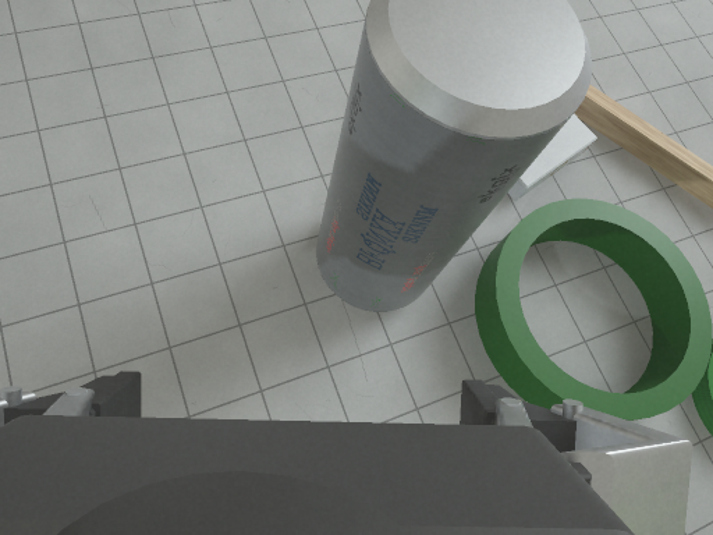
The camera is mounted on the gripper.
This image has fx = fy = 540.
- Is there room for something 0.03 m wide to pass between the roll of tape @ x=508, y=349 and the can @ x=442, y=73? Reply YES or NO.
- NO
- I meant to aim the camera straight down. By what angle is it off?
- 23 degrees
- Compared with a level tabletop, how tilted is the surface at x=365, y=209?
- 90 degrees
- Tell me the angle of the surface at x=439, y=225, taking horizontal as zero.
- 90 degrees
